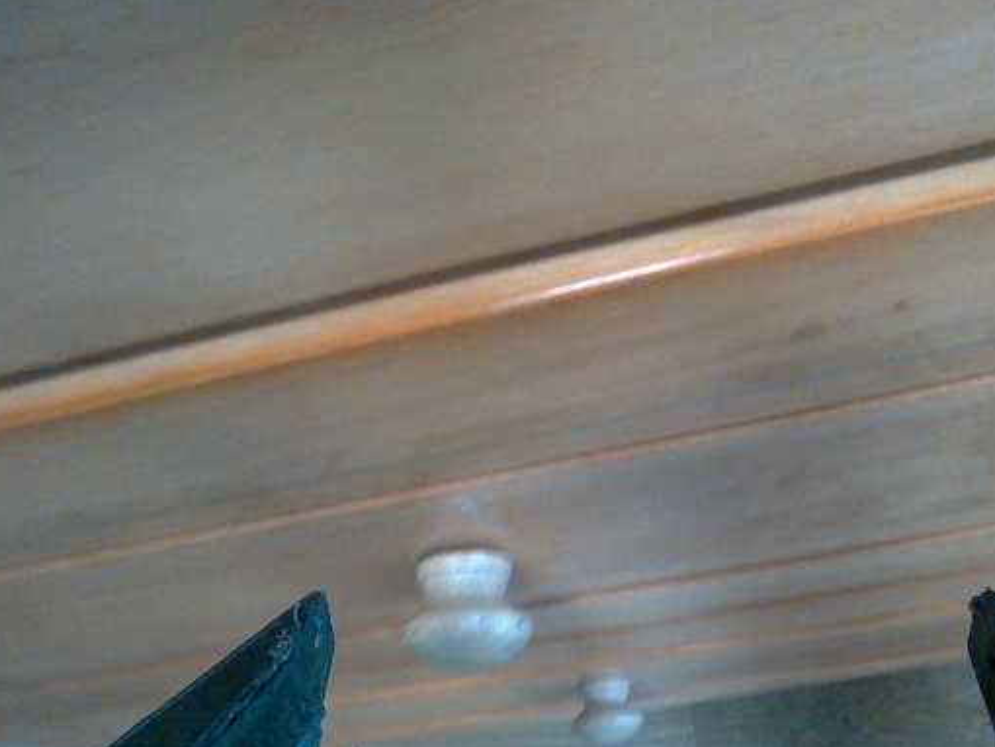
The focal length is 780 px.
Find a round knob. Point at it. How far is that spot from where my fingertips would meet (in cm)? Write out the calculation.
Where the fingertips would meet: pixel (633, 613), depth ≈ 10.0 cm
Round knob: pixel (468, 628), depth ≈ 14.1 cm
Ahead = object depth - fingertip depth = 14.1 - 10.0 = 4.1 cm
Right of the fingertips ≈ -2.7 cm
Down from the fingertips ≈ 1.2 cm
Straight-line distance = √(ahead² + right² + down²) = √(4.1² + (-2.7)² + 1.2²) = 5.1 cm
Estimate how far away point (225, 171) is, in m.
0.073
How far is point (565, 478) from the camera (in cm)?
12.9
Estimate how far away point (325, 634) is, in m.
0.096
